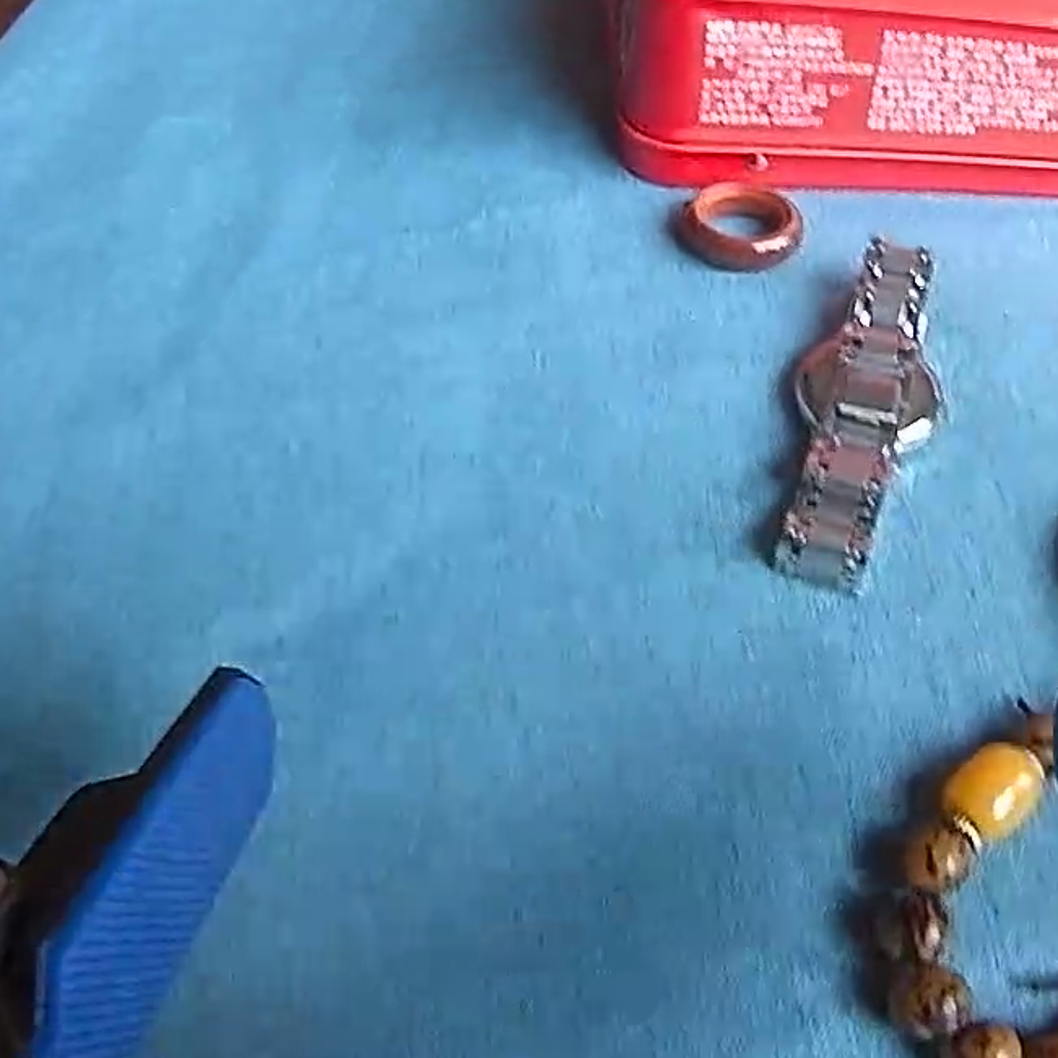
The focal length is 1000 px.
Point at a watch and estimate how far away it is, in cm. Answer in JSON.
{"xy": [860, 415], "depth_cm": 19.3}
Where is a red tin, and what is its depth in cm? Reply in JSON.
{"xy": [987, 46], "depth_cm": 23.2}
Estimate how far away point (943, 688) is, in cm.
16.1
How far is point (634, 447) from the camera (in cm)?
19.5
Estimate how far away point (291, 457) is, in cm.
18.7
